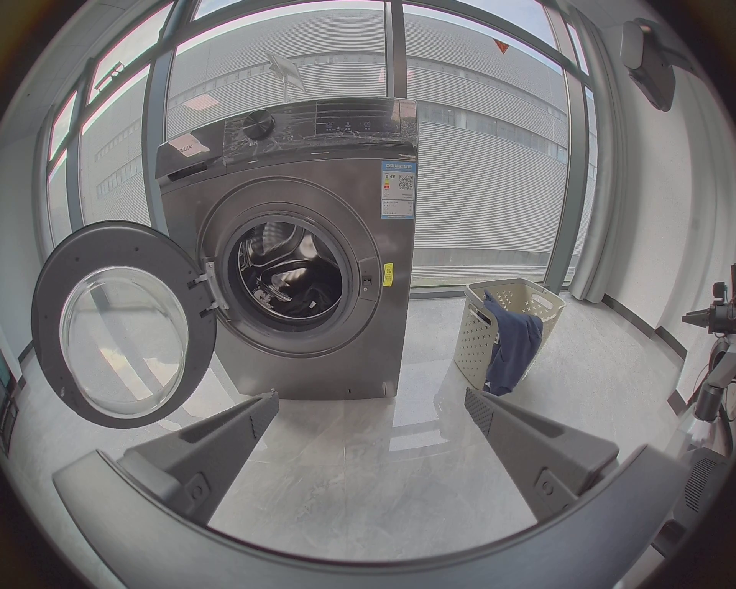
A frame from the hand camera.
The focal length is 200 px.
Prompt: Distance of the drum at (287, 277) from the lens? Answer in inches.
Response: 29.3 in

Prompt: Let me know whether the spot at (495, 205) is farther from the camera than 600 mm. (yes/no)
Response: yes

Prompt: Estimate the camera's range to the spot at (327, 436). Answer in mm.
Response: 539 mm

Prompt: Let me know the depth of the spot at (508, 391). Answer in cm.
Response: 50.4 cm

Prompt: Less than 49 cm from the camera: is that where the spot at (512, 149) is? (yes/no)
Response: no

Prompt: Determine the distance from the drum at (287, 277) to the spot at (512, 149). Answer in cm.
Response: 157.4 cm

